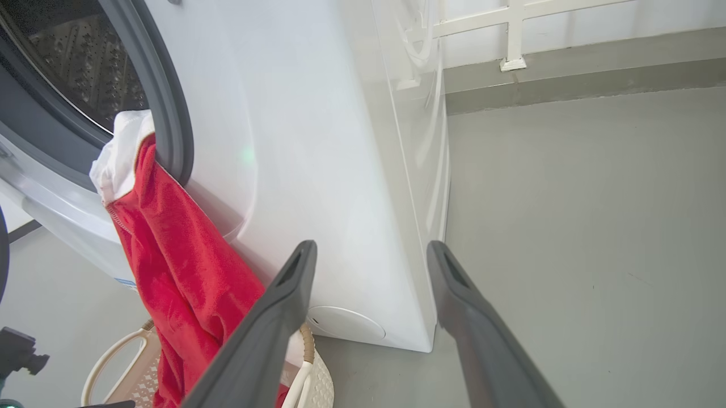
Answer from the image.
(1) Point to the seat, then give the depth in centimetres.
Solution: This photo doesn't show any seat.
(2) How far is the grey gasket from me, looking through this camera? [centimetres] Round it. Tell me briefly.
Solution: Somewhere near 22 cm.
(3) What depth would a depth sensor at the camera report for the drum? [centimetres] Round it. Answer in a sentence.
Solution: That's 46 cm.
